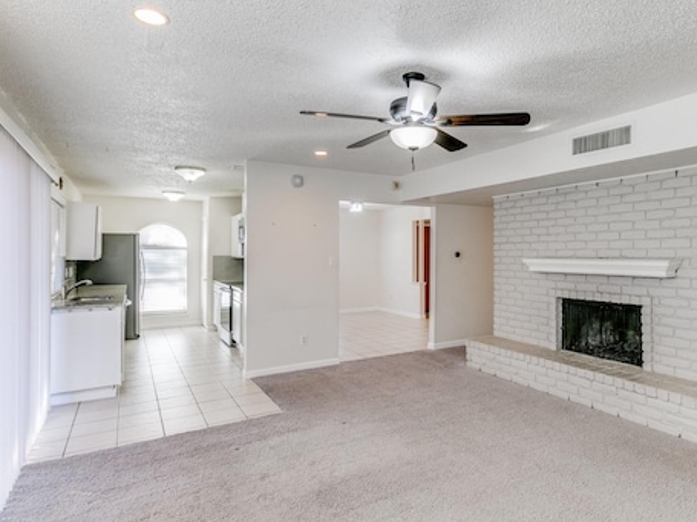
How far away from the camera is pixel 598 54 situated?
7.51 feet

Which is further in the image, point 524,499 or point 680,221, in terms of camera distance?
point 680,221

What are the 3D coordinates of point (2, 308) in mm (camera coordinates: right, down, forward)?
(-1920, 262, 2730)

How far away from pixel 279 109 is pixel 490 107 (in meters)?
1.59

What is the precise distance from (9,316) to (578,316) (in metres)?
4.80

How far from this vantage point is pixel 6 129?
2.69 metres

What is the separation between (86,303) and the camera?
182 inches

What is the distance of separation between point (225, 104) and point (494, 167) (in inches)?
108

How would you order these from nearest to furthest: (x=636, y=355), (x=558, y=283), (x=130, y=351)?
(x=636, y=355) → (x=558, y=283) → (x=130, y=351)

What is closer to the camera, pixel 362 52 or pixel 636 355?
pixel 362 52

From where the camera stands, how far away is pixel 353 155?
4833mm

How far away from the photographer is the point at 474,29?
2.09 metres

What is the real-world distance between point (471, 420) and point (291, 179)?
337 cm

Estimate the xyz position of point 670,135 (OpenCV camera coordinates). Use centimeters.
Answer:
(231, -90, 294)

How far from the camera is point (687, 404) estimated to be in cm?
313

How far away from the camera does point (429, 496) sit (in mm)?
2563

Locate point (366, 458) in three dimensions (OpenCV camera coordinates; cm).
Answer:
(14, 135, 308)

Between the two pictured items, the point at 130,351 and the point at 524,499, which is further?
the point at 130,351

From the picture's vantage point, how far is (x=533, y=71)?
2.54m

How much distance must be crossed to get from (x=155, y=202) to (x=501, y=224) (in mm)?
6385

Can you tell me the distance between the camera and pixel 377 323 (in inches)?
344

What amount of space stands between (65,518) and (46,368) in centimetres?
201

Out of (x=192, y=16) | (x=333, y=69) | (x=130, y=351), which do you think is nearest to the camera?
(x=192, y=16)
